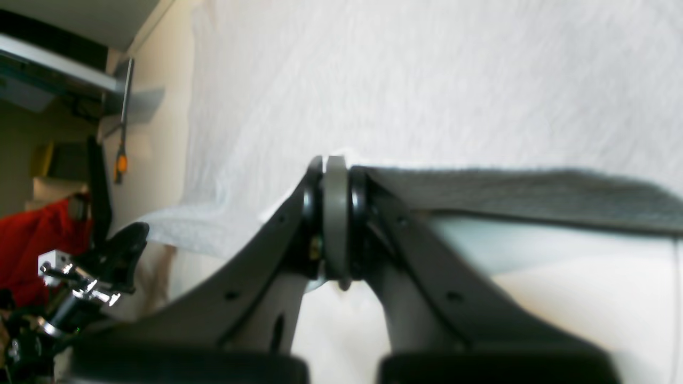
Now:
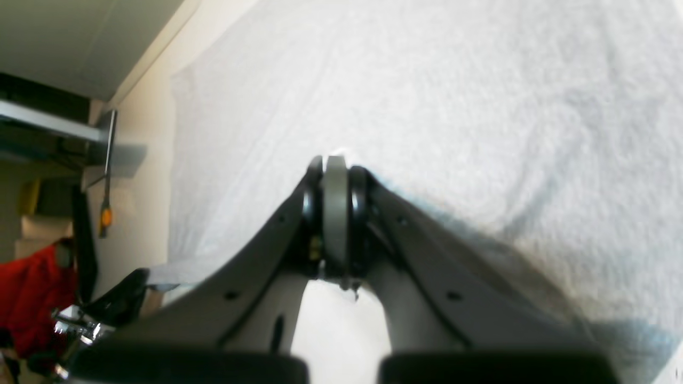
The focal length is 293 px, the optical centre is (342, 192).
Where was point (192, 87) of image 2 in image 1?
[213, 21]
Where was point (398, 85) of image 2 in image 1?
out of view
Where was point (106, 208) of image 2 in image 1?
[122, 155]
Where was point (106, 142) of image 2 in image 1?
[123, 90]
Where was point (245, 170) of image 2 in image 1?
[268, 95]
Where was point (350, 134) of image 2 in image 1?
[385, 40]
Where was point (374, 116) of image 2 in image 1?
[413, 17]
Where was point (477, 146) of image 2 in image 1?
[530, 29]
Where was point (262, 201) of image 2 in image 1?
[285, 123]
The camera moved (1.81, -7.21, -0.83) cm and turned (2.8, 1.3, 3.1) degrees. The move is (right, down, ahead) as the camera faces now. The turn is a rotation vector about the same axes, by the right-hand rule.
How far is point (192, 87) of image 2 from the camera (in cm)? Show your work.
In image 1: (213, 21)
Lens distortion: small
With the camera's turn undone = (213, 21) rotated by (-2.8, -1.3, -3.1) degrees = (200, 45)
Disparity in y = 45 - 87 = -42 px
Pixels from centre = 45 - 192 = -147 px
Depth = (focal length · move down - pixels from centre · move ahead) / disparity = (293 · (-7.21) - (-147) · (-0.83)) / (-42) = (-2112.53 - 122.01) / (-42) = -2234.54 / (-42) = 53.2 cm
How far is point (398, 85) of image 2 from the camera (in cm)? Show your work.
In image 1: out of view, so can't triangulate
Depth ≈ 25.5 cm
